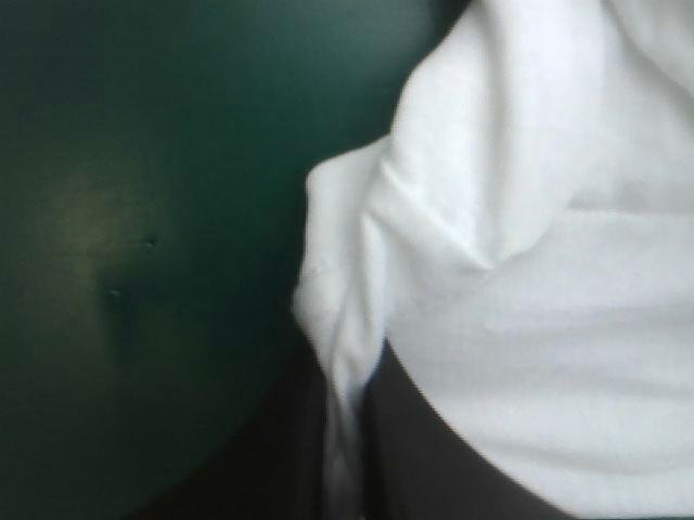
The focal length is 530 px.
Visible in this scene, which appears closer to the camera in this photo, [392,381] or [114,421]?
[392,381]

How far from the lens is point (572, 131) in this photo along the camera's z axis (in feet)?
0.370

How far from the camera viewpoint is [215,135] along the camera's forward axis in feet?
0.357

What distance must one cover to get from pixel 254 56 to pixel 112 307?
0.062 m

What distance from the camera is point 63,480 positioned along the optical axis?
0.425 ft

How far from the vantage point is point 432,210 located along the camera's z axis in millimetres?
111

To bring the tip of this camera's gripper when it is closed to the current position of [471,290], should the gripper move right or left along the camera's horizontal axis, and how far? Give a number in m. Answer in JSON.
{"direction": "right", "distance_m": 0.026}

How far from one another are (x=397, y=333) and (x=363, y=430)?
0.081 ft

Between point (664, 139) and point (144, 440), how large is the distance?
13.5cm

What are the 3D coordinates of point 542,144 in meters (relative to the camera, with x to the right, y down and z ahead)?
(0.041, -0.018, 0.111)

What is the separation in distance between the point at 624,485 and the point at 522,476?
0.027m

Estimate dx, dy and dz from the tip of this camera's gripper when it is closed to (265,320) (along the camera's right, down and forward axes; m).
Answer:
(-0.019, -0.012, 0.001)

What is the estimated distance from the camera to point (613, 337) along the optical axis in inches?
4.84

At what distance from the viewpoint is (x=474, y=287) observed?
0.378 ft

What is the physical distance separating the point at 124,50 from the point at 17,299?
0.058m

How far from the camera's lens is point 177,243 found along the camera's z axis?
115mm

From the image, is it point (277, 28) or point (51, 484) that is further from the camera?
point (51, 484)

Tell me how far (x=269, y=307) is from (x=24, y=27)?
7.3 centimetres

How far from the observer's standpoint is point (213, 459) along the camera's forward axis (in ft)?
0.235

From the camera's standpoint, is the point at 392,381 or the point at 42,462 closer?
the point at 392,381

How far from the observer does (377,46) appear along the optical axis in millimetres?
106

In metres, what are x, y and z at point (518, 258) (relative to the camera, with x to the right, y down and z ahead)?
(0.038, 0.005, 0.116)

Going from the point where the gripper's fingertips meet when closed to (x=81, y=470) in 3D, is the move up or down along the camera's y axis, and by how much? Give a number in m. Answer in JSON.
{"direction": "down", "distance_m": 0.025}

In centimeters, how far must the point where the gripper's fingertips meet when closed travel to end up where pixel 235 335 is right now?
2.7

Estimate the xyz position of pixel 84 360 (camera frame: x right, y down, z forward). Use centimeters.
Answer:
(-5.8, 2.9, 12.1)
